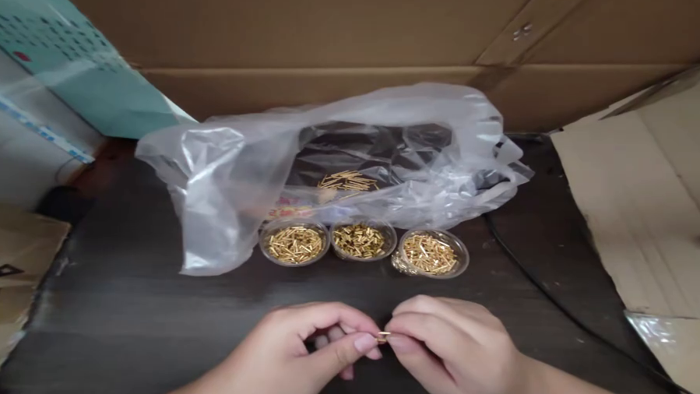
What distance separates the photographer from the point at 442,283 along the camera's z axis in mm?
289

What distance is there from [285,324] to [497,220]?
1.063ft

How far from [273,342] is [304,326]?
0.024 m

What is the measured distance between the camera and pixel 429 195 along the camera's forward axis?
311 millimetres

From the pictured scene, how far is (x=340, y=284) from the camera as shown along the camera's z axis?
0.268 metres

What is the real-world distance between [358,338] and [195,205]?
0.166 m

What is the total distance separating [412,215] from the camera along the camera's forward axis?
0.301m

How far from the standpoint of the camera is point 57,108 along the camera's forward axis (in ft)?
0.923

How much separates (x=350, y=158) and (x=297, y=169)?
8.0 cm

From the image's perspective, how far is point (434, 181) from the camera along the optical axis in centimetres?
33.2

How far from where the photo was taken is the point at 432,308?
0.584 ft

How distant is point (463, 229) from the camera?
346 millimetres

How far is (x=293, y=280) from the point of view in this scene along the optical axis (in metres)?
0.262

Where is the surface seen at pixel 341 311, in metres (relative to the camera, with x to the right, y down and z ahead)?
(-0.007, 0.114, 0.184)

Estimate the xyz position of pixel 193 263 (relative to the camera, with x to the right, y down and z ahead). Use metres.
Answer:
(-0.088, 0.049, 0.130)

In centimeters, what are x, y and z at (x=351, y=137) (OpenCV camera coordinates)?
(0.0, -11.4, 37.0)
